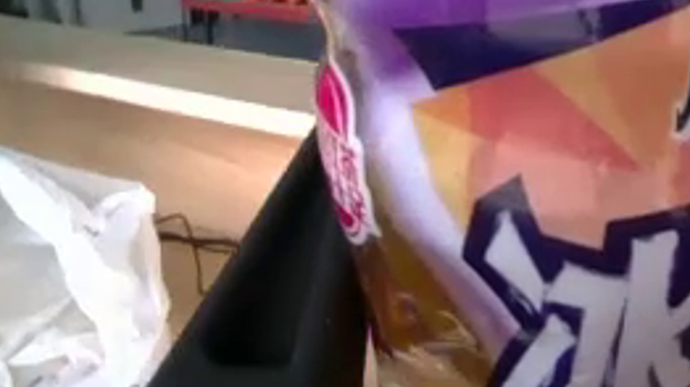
How far away does the point at (138,314) sit from the point where this was shot? (in centimeters) -> roughly 53.9 centimeters
Is the point at (80,148) located more distant from the camera compared to the point at (101,206)? -> yes
Let me know the depth of the point at (196,243). (in centimeters) -> roughly 79.3 centimeters
Give me the direct distance from the point at (140,148) to the point at (138,314). (in centimeters) -> roughly 31.4 centimeters
How far does the camera sit from the point at (140,148)? (in centimeters) -> roughly 82.6 centimeters
